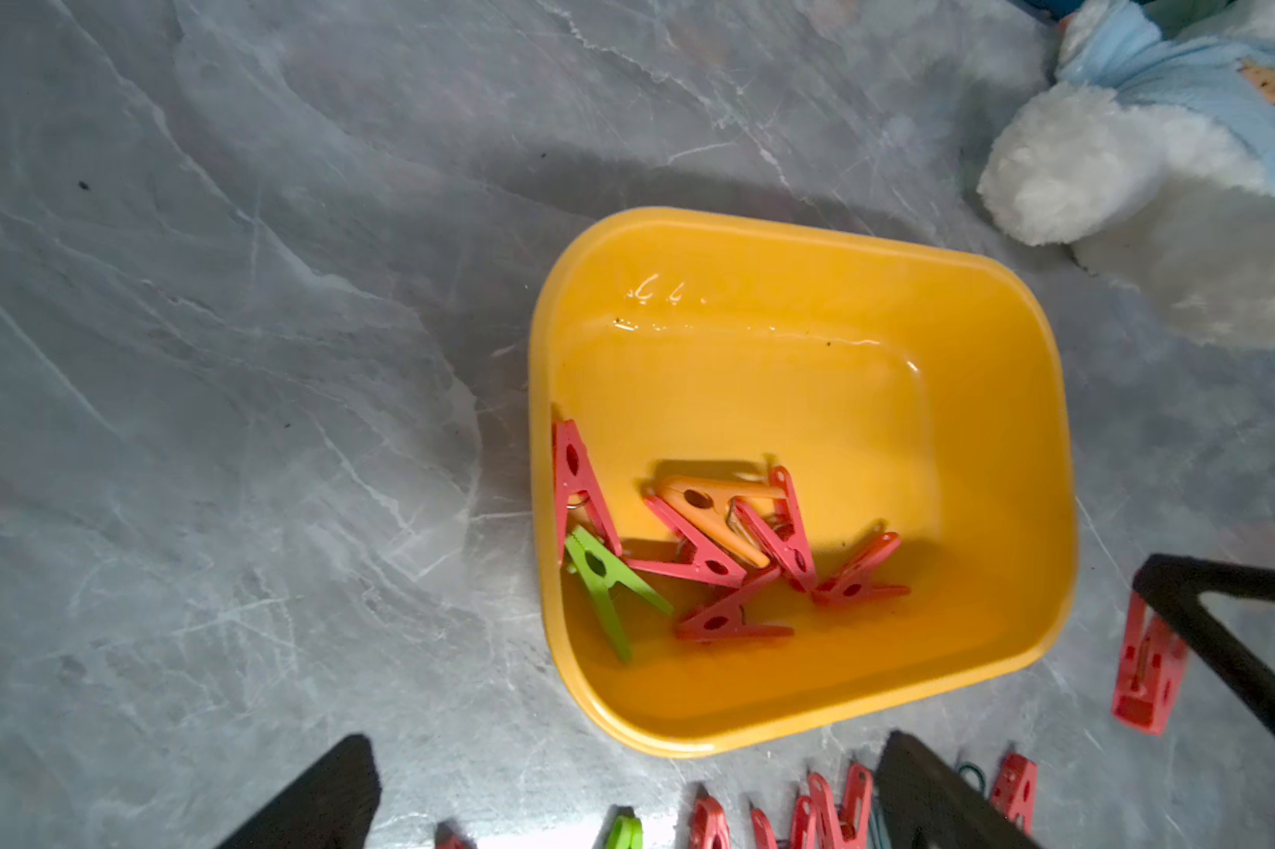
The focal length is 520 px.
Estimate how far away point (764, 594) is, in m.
0.24
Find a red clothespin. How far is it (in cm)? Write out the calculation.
Location: (1154, 652)
Edges: (1141, 730), (1160, 617)
Size in the image = √((1160 - 1141)² + (730 - 617)²) = 115 px
Actual size ≈ 3.7 cm
Distance = focal length × actual size / size in the image = 520 × 3.7 / 115 = 16.7 cm
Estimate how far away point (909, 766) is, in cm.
9.1
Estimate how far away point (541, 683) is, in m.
0.21
